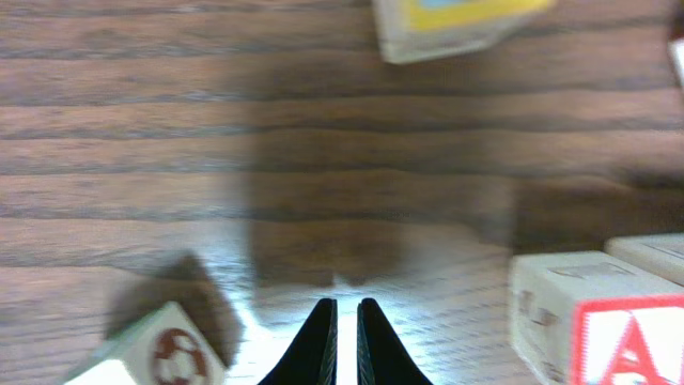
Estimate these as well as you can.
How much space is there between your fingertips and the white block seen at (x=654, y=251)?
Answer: 9 centimetres
